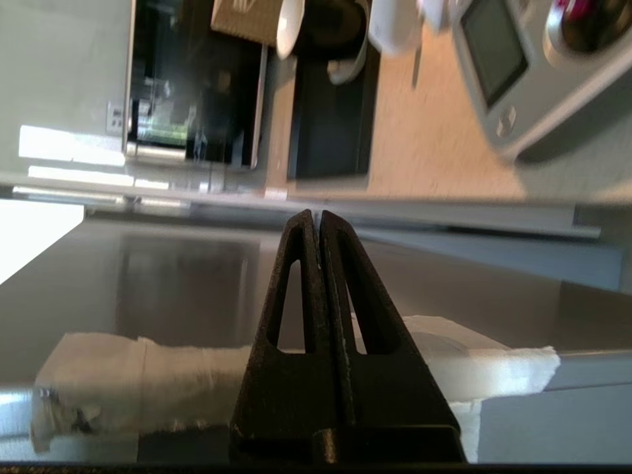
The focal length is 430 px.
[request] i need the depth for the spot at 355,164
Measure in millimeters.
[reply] 546
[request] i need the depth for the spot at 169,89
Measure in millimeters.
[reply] 852
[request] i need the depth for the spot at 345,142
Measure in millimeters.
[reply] 575
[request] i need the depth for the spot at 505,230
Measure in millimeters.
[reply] 992
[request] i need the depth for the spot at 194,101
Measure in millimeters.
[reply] 877
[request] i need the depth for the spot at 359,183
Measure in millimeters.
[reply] 533
